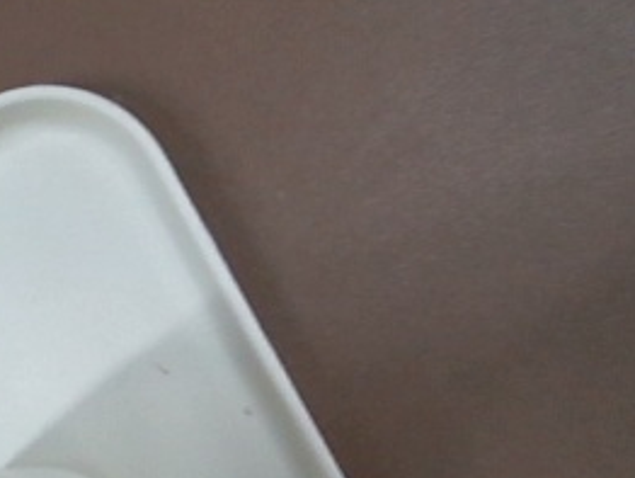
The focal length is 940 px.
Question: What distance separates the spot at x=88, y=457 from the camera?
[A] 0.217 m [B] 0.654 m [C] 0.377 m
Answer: A

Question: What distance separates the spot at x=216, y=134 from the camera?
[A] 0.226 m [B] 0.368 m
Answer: A

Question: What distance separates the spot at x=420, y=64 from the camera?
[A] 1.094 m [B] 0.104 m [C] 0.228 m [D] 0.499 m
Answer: C

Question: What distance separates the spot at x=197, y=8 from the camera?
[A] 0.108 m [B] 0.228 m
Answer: B

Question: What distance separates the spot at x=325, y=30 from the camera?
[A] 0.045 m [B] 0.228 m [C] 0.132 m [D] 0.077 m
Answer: B

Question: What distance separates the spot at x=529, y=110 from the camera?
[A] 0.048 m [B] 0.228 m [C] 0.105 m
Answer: B

